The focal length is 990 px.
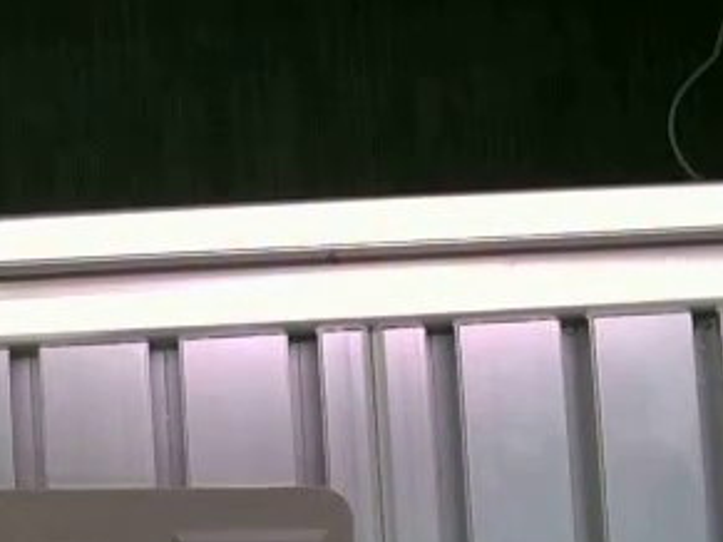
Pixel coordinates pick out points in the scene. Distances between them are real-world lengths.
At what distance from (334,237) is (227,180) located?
84.4 centimetres

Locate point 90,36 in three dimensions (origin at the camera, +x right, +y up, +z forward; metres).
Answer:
(-0.307, 0.265, 1.107)

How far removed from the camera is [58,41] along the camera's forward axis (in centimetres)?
110.0

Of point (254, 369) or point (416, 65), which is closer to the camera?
point (254, 369)

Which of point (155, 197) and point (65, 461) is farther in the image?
point (155, 197)

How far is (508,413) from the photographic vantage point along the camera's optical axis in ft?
0.960

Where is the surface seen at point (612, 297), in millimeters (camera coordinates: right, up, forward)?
(73, -8, 302)

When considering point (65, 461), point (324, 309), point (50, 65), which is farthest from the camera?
point (50, 65)

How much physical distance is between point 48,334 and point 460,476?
0.412 feet

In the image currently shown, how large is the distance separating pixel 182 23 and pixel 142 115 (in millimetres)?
116

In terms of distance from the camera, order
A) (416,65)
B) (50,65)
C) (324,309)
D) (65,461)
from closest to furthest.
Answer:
(65,461), (324,309), (50,65), (416,65)

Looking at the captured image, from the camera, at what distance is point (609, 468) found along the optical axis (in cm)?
29.6

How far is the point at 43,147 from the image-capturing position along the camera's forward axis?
42.52 inches

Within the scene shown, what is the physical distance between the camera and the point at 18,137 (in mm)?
1076

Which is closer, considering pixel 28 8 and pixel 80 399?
pixel 80 399

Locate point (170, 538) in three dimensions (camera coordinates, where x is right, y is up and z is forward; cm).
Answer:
(-5.2, -7.3, 26.1)

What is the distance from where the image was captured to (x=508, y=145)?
118.1 cm

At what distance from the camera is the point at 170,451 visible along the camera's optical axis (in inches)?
10.75

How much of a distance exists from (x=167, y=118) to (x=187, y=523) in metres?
0.898

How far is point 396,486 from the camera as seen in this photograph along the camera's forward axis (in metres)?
0.284

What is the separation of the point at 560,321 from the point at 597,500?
5.4 centimetres

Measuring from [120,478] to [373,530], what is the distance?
0.074 metres

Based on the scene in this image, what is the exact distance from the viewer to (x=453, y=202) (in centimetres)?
29.4
